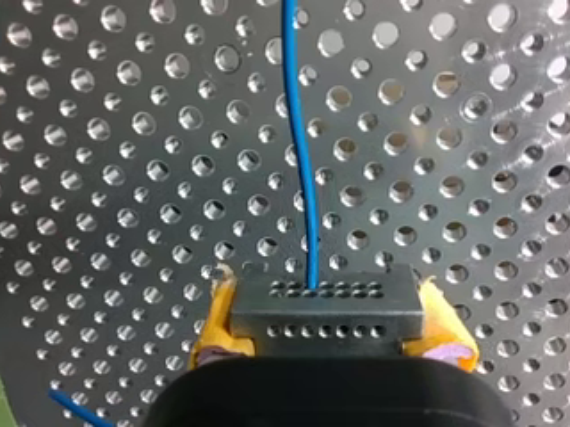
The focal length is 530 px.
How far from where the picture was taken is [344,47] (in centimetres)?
19.8

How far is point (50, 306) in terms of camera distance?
10.67 inches

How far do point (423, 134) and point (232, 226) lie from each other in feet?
0.295

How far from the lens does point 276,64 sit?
20.5 cm

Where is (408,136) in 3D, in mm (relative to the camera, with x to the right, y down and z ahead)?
(48, -30, 207)

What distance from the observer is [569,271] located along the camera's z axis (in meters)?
0.217

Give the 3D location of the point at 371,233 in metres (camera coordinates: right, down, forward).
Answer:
(0.037, 0.009, 0.226)

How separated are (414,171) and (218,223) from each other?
3.42 inches

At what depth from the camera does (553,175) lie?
20.5 cm

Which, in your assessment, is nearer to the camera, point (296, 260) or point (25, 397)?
point (296, 260)

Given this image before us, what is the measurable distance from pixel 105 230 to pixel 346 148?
115mm

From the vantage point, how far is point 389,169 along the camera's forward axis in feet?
0.701

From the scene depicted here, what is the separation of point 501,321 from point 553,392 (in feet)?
0.154

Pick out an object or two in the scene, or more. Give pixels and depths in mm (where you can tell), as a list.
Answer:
- blue cable (301, 150)
- dark connector (326, 308): 116 mm

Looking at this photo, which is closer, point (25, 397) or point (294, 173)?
point (294, 173)

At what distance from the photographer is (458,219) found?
216 millimetres

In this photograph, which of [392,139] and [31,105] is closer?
[392,139]

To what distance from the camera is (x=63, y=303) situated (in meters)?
0.269
